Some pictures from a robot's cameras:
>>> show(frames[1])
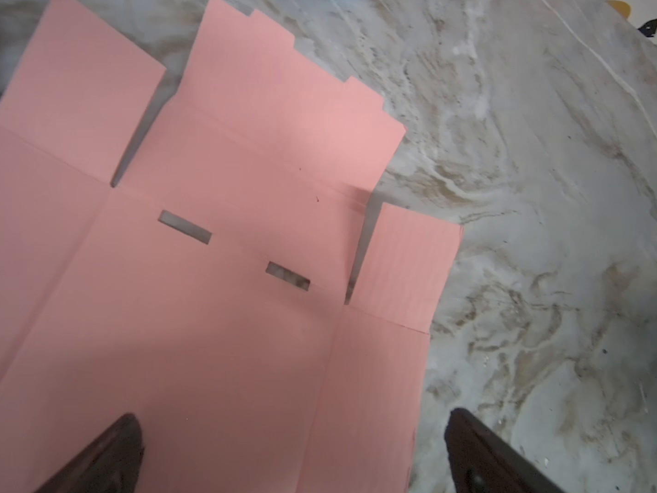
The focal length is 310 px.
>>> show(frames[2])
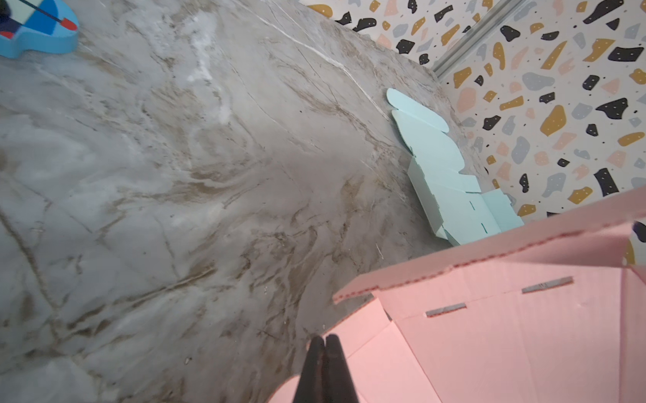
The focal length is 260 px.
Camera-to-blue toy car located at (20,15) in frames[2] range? 0.164 metres
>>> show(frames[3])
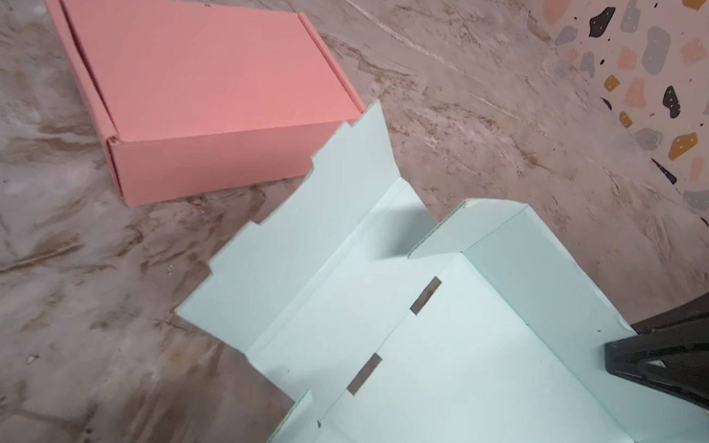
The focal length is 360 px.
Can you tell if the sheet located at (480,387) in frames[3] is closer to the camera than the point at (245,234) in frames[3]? No
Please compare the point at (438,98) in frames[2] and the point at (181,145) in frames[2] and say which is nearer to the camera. The point at (181,145) in frames[2]
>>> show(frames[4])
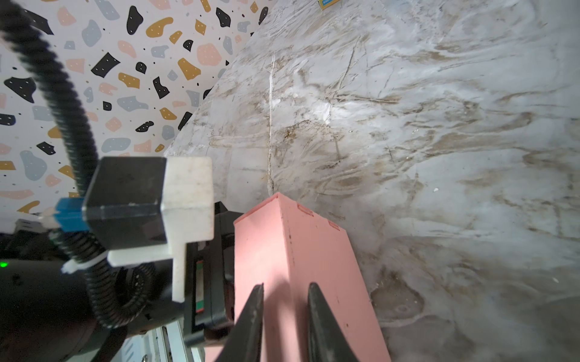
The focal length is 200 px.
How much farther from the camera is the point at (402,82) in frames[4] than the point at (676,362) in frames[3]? 0.078 metres
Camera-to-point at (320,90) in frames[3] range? 0.255 metres
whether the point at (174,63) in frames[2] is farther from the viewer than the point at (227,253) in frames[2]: Yes
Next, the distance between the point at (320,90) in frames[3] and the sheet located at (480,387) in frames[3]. 0.197 metres
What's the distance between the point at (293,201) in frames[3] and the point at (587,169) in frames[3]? 0.426 metres
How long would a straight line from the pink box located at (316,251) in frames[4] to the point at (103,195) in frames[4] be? 0.102 metres
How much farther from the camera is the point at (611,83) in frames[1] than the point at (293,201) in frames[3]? 0.211 metres
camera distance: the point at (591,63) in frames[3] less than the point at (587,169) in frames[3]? No
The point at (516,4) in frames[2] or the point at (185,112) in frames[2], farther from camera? The point at (516,4) in frames[2]
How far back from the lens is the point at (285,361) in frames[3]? 0.144 metres
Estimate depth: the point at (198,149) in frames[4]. 0.418 metres
